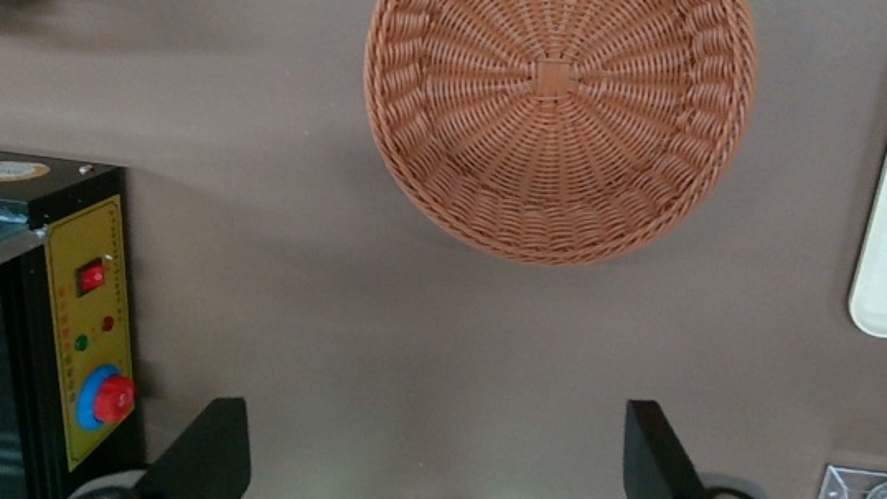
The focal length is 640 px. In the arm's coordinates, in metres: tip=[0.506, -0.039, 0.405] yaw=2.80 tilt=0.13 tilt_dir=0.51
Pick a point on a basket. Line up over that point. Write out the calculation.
Basket: at (559, 66)
Where the gripper would land: (512, 144)
Error right in the picture: about 0.039 m
Error up in the picture: about 0.065 m
Picture right, in the arm's axes = (cos(yaw), sin(yaw)) = (cos(2.80), sin(2.80)) = (-0.942, 0.335)
Picture up, in the arm's axes = (-sin(yaw), cos(yaw)) = (-0.335, -0.942)
Move = error right * picture right + error up * picture up = 0.039 * (-0.942, 0.335) + 0.065 * (-0.335, -0.942) = (-0.059, -0.048) m
New position = tip + move = (0.506, -0.039) + (-0.059, -0.048) = (0.447, -0.087) m
Distance to move = sqrt((-0.059)^2 + (-0.048)^2) = 0.076 m
Lined up already (within 0.02 m)? 0.076 >= 0.02, so no
